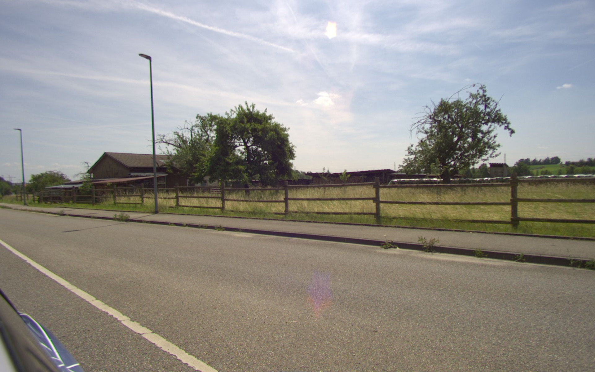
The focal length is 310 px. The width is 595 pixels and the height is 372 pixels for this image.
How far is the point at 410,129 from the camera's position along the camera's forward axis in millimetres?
27357

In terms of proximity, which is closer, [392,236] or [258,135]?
[392,236]

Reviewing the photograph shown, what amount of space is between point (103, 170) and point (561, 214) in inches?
2083

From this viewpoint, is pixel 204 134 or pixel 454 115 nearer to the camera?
pixel 454 115

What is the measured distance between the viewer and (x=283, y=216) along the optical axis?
41.8ft

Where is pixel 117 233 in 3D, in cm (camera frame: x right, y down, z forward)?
(-605, 164, 1065)

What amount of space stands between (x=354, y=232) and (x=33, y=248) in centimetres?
872

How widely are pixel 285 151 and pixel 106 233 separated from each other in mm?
16159

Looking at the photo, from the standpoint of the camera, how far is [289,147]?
2656cm

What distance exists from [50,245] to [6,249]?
957 millimetres

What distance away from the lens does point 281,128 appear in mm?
26408

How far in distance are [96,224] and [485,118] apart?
1013 inches

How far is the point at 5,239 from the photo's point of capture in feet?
32.9

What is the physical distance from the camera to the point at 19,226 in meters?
14.2

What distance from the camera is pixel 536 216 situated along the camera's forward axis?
849 cm

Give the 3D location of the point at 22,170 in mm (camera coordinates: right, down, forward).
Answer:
(-29532, -1481, 33735)

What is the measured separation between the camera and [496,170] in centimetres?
2676

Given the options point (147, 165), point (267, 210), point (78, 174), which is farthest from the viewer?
point (78, 174)

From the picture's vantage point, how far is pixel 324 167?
2184cm

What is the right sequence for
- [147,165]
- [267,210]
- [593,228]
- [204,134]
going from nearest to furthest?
[593,228] → [267,210] → [204,134] → [147,165]

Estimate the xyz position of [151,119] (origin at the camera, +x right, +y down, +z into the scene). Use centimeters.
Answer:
(-748, -335, 1631)

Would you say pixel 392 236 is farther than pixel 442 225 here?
No

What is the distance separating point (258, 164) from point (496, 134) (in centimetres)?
1842
